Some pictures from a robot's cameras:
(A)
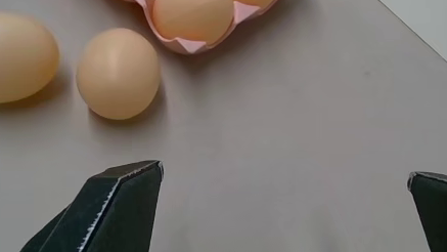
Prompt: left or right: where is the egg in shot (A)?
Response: Left

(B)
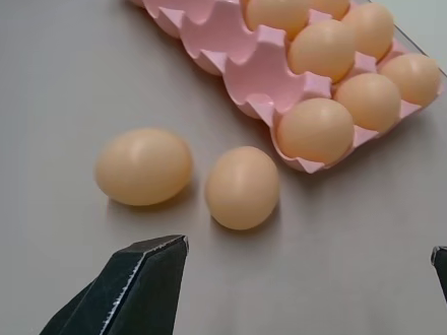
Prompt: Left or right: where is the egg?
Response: Left

